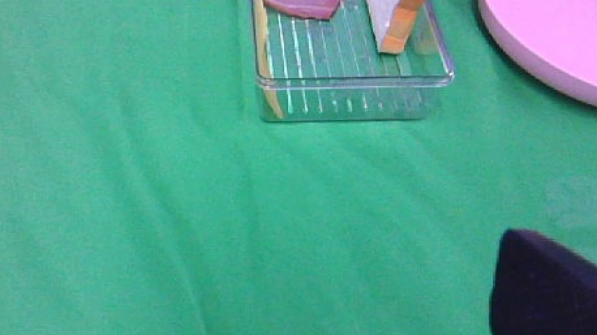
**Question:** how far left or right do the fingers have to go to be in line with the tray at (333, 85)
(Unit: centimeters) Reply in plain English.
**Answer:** 6.9 centimetres to the right, approximately.

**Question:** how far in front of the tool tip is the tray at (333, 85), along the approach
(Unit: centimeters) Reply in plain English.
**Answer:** Looks like 30.1 centimetres.

